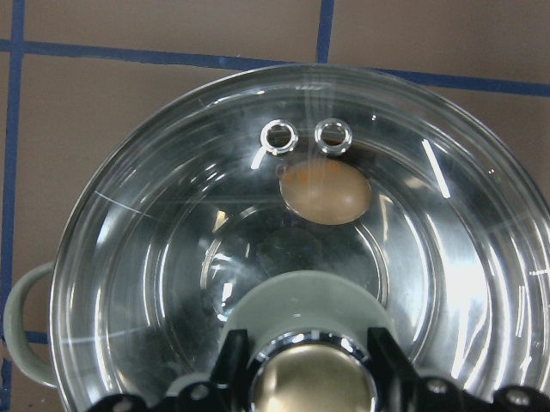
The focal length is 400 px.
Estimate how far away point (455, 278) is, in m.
0.249
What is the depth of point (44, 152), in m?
0.319
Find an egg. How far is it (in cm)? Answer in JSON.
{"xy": [325, 190], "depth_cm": 25.9}
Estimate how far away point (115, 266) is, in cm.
21.5
